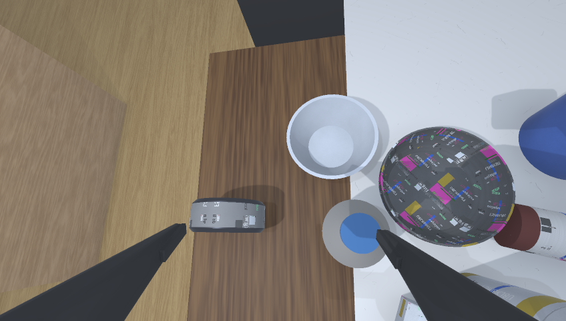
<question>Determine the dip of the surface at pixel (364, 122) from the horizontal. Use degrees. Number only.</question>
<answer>66</answer>
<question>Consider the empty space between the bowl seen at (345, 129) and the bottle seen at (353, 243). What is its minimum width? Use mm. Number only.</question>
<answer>28</answer>
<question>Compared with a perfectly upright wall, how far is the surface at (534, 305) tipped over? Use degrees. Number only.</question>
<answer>0</answer>
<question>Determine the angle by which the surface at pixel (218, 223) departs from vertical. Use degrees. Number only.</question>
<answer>81</answer>
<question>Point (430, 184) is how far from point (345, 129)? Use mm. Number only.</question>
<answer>122</answer>
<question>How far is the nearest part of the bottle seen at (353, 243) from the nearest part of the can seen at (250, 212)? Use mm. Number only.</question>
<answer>67</answer>
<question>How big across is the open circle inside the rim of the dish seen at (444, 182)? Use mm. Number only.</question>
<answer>123</answer>
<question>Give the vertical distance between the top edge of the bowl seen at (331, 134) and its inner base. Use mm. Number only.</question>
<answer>41</answer>
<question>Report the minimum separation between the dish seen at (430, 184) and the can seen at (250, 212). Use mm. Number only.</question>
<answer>132</answer>
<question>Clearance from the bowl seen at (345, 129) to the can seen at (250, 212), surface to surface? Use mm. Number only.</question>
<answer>60</answer>
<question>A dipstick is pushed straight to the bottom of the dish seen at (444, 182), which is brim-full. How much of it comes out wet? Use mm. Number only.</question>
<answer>42</answer>
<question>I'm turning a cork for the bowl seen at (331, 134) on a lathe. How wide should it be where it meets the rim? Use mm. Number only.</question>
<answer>98</answer>
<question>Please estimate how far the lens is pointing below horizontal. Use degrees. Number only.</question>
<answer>71</answer>
